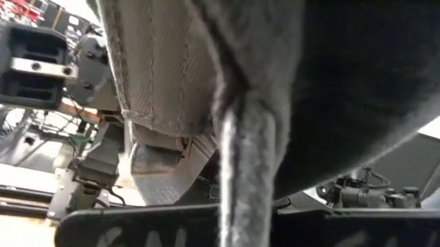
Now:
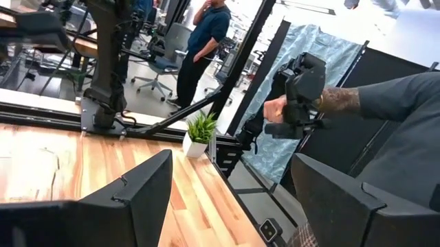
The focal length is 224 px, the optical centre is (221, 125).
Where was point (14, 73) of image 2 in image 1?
[16, 137]
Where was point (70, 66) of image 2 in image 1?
[75, 131]
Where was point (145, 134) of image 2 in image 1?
hidden
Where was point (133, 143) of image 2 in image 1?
hidden
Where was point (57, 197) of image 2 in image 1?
out of view
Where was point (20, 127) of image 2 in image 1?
out of view
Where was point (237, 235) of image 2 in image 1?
out of view
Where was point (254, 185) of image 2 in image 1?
out of view
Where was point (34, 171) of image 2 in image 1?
out of view
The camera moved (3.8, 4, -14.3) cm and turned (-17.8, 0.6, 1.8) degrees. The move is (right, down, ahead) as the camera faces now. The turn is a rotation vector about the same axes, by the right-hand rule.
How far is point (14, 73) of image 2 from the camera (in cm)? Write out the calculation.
Same point in image 1: (16, 137)
Lens distortion: small
Corrected for the turn = (16, 137) rotated by (17.8, -0.6, -1.8) degrees = (5, 73)
Parallax in x = 5 − 14 = -9 px, too small to triangulate
Estimated depth ≈ 203.5 cm
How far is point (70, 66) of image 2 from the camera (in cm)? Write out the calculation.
Same point in image 1: (75, 131)
Lens distortion: small
Corrected for the turn = (75, 131) rotated by (17.8, -0.6, -1.8) degrees = (65, 64)
Parallax in x = 65 − 70 = -5 px, too small to triangulate
Estimated depth ≈ 254.1 cm
